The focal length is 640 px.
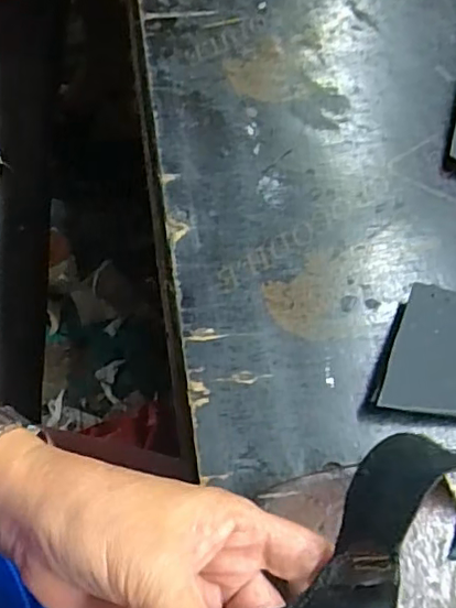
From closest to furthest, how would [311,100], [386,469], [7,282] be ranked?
[386,469], [311,100], [7,282]

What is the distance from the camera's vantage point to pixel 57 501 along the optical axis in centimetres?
22.1

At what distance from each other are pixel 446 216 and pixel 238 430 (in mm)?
180

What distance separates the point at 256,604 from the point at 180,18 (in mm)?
369

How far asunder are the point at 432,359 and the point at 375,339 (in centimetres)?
3.1

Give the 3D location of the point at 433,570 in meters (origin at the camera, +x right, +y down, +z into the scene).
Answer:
(0.090, 0.120, 0.286)

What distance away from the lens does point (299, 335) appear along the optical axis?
35.0cm

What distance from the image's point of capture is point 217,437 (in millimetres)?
320

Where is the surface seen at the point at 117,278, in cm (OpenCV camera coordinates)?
(-20.0, -4.1, 113.0)

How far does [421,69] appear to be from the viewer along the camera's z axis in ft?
1.46

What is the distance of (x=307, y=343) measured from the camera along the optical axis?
0.35 metres

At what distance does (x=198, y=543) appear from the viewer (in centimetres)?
23.0

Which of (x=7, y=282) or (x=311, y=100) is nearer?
(x=311, y=100)

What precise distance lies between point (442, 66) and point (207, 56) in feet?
0.50

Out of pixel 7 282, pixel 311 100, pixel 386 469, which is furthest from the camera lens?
pixel 7 282

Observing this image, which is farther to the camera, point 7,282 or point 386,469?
point 7,282

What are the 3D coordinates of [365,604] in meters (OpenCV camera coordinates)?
(0.048, 0.107, 0.223)

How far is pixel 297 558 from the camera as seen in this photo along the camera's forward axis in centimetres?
24.3

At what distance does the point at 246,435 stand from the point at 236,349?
47mm

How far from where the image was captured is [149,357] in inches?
43.38

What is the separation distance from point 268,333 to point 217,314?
2.9 cm

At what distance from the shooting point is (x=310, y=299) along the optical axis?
361mm
